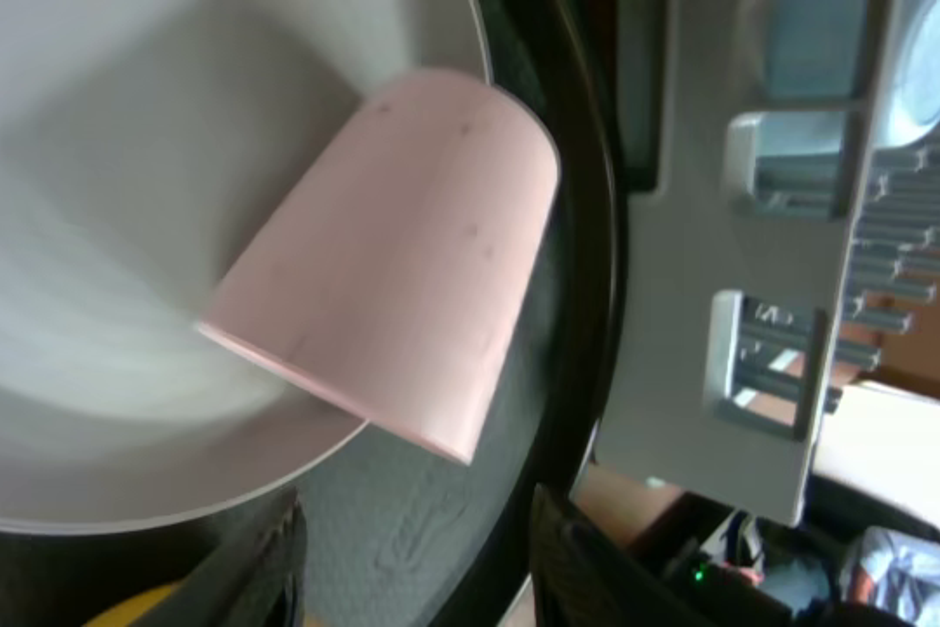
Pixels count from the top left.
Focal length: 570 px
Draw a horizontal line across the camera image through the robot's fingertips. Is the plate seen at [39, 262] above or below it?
Above

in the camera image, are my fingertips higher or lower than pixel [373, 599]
Higher

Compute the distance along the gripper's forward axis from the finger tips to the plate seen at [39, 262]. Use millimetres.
55 millimetres

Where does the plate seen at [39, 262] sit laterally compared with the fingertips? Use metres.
Left: 0.09 metres

